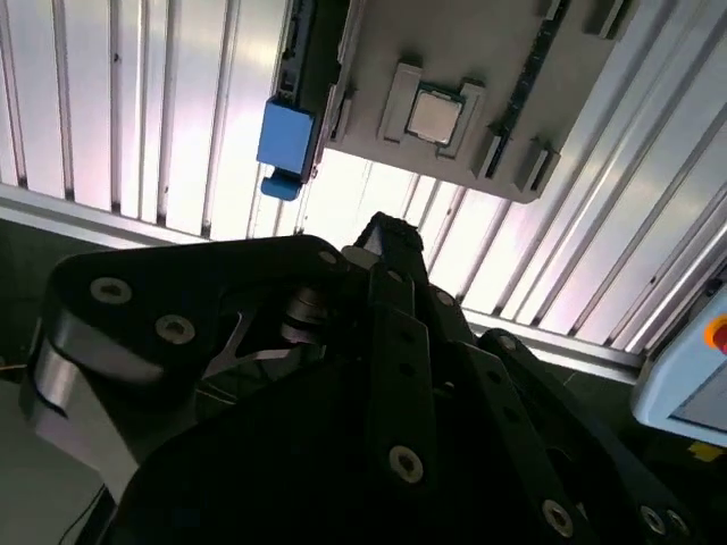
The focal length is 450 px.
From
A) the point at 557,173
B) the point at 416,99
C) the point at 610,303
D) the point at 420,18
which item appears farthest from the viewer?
the point at 610,303

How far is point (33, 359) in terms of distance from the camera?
0.076m

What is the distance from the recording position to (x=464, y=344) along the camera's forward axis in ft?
0.337

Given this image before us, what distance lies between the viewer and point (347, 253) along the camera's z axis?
134 millimetres

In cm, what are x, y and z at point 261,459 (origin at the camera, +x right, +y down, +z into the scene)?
(-1.4, 2.7, 6.3)

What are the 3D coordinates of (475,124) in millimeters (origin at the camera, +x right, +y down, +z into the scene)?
(83, -106, 327)

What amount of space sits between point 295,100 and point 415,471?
0.163m

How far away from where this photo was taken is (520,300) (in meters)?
0.424

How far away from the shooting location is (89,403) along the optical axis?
68mm

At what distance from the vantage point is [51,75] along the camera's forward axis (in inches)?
13.36

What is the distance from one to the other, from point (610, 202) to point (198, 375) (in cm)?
38.4

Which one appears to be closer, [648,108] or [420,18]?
[420,18]

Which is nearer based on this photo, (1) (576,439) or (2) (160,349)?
(2) (160,349)

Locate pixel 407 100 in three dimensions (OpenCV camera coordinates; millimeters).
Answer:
(33, -121, 320)

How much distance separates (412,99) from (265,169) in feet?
0.435

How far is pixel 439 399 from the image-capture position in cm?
9.2

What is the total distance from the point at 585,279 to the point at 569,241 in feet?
0.150

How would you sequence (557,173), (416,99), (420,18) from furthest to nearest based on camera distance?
(557,173) → (416,99) → (420,18)

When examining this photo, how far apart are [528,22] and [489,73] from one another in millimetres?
39

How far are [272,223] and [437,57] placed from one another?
189 mm

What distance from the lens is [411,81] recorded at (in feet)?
1.026

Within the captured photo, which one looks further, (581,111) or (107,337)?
(581,111)

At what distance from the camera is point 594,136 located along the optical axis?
0.342m
